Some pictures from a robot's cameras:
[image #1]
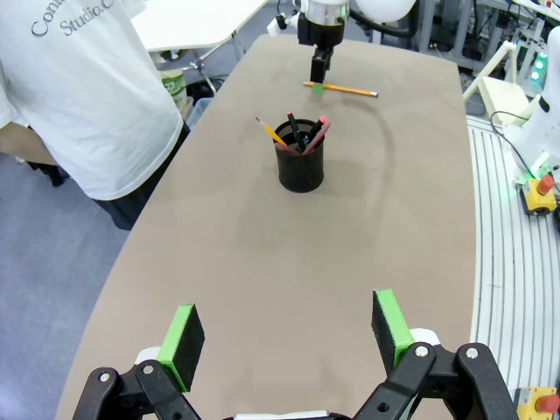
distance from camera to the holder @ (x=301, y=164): 499 mm.
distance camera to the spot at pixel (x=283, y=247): 508 mm.
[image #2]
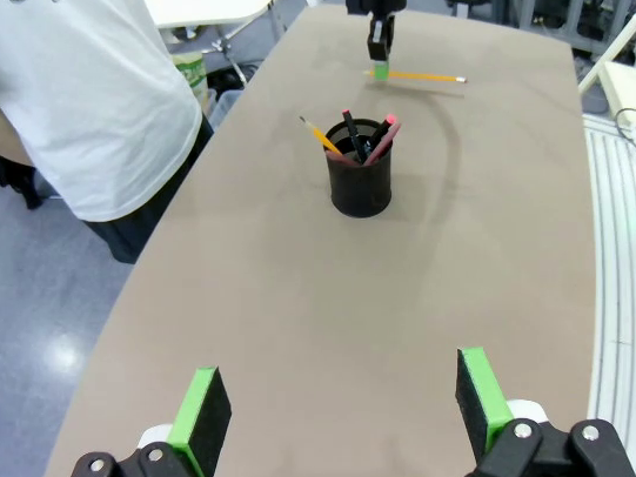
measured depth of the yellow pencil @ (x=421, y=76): 696 mm.
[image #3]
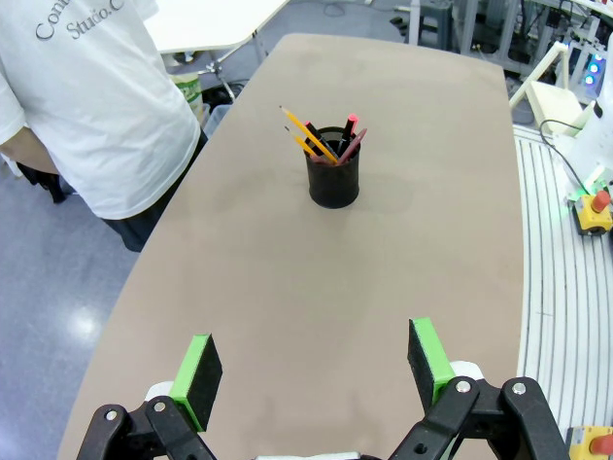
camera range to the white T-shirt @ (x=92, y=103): 532 mm.
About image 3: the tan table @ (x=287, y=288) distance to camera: 497 mm.
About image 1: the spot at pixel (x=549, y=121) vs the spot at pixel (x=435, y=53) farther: The spot at pixel (x=435, y=53).
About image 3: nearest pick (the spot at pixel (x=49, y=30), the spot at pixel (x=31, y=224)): The spot at pixel (x=49, y=30).
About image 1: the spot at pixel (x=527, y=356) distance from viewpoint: 472 mm.
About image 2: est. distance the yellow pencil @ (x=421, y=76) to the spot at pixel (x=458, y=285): 398 mm.
